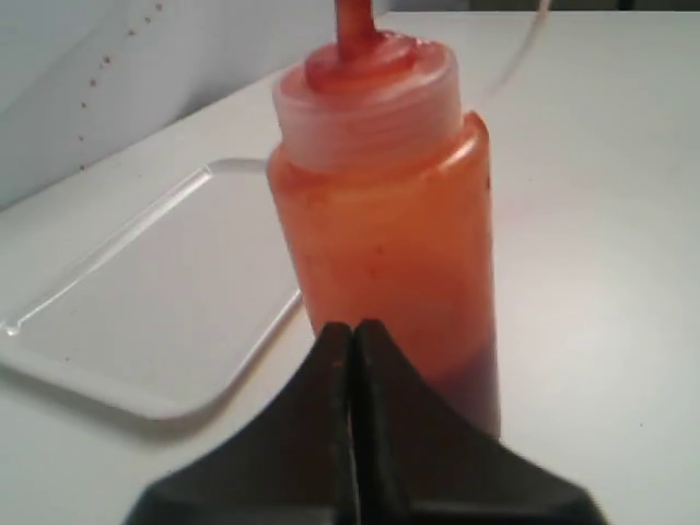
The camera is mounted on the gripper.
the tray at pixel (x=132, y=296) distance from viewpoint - 0.37 m
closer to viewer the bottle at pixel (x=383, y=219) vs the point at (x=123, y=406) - the bottle at pixel (x=383, y=219)
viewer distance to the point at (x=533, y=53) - 0.63 m
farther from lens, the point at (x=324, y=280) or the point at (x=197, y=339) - the point at (x=197, y=339)
